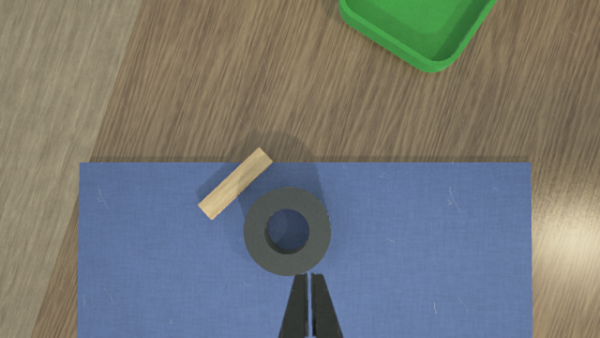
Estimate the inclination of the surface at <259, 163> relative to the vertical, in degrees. 90
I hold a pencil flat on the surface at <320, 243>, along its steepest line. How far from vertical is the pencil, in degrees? 90
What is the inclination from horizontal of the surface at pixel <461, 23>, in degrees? 0
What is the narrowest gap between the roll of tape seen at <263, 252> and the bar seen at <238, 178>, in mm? 13
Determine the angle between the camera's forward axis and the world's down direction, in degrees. 4
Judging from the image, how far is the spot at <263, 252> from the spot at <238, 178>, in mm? 57
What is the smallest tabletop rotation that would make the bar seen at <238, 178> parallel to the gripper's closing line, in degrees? 42
